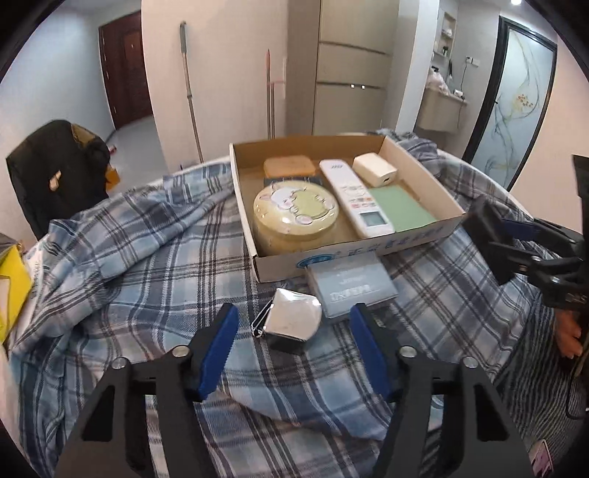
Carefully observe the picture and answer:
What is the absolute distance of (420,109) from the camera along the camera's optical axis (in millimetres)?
1433

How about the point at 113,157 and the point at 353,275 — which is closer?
the point at 353,275

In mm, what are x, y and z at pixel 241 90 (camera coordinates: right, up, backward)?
(-353, 1059, -1216)

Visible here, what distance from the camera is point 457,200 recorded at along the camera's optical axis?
0.930 ft

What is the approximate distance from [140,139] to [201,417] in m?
3.224

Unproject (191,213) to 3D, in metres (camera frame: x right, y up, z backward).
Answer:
(-0.116, 0.040, -0.237)

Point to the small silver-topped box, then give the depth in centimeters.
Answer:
[292,324], 12.6 centimeters

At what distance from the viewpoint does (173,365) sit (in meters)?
0.063

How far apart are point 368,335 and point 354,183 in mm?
209

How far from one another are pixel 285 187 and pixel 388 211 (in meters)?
0.128

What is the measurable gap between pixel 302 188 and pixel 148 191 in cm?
20.5

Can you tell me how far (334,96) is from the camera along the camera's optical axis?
105.8cm

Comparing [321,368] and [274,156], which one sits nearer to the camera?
[321,368]

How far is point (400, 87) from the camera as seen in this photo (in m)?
1.205

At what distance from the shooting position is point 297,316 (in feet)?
0.422

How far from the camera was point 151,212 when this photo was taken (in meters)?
0.214

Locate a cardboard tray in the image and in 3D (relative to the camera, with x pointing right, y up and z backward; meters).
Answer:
(352, 249), at (0.046, -0.001, -0.177)

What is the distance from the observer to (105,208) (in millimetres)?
189

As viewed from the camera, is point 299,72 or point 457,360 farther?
point 299,72
